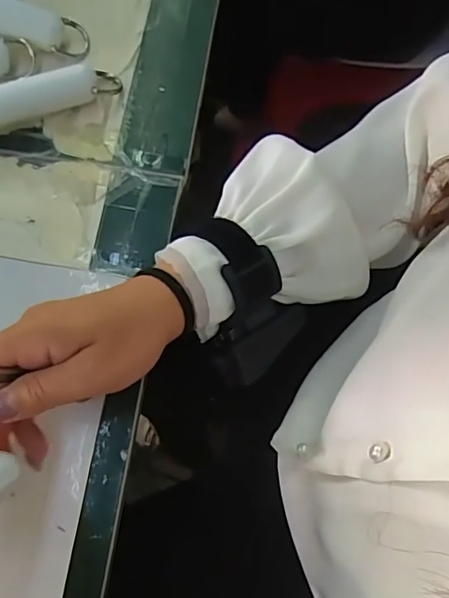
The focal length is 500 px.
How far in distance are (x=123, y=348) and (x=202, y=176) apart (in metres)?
0.81

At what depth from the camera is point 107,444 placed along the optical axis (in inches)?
11.67

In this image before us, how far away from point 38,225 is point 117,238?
55mm

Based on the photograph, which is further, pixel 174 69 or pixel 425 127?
pixel 174 69

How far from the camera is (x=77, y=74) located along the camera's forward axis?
0.35 meters

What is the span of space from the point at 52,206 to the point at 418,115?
0.789ft

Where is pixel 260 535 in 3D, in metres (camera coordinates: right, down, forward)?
(0.029, 0.200, 0.407)

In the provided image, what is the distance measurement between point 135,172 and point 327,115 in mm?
574

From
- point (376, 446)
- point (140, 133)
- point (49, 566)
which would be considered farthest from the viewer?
point (140, 133)

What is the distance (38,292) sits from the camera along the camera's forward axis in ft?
1.07

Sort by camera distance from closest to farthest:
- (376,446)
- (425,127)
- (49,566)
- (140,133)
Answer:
1. (376,446)
2. (49,566)
3. (425,127)
4. (140,133)

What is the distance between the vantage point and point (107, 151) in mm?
357

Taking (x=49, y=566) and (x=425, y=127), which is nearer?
(x=49, y=566)

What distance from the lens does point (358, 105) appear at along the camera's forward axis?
0.84 m

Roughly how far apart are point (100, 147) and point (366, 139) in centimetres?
18.2

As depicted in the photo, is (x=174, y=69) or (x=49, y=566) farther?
(x=174, y=69)

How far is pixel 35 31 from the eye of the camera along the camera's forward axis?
36.6cm

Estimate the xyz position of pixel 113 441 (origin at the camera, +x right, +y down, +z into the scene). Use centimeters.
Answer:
(-7.0, 8.9, 29.7)

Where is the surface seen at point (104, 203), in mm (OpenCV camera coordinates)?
(-86, -66, 349)

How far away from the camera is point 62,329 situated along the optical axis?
0.24 metres

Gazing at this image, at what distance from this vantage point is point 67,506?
0.943ft

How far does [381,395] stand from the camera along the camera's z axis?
24.8 centimetres

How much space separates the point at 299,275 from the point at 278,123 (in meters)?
0.61
